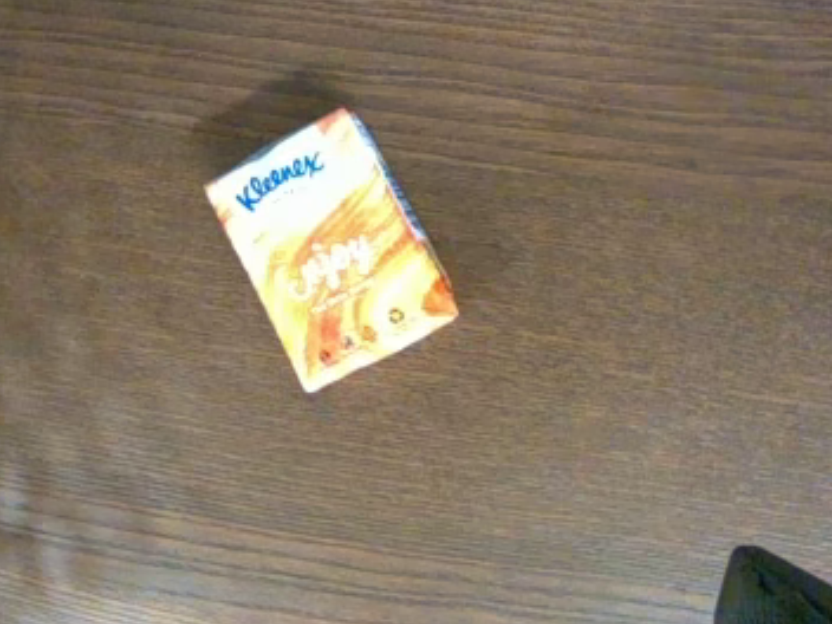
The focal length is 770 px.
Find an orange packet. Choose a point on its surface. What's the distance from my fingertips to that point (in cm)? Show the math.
Where the fingertips would meet: at (340, 594), depth ≈ 9.5 cm
Orange packet: at (310, 204), depth ≈ 23.7 cm
Ahead = object depth - fingertip depth = 23.7 - 9.5 = 14.2 cm
Right of the fingertips ≈ -1.0 cm
Down from the fingertips ≈ -7.0 cm
Straight-line distance = √(ahead² + right² + down²) = √(14.2² + (-1.0)² + (-7.0)²) = 15.9 cm
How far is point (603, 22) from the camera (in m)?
0.242
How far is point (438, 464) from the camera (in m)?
0.261
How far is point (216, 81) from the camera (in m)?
0.270
